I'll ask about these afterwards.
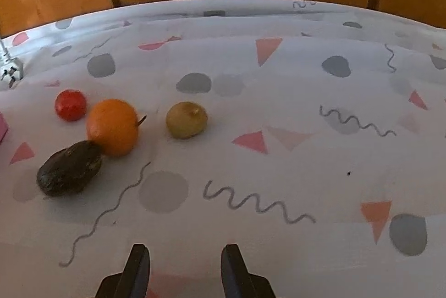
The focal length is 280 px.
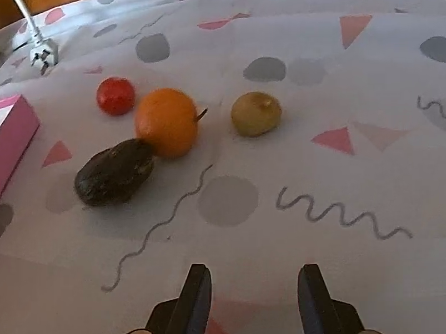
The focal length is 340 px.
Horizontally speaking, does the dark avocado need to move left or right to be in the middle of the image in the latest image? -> right
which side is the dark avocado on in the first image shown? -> left
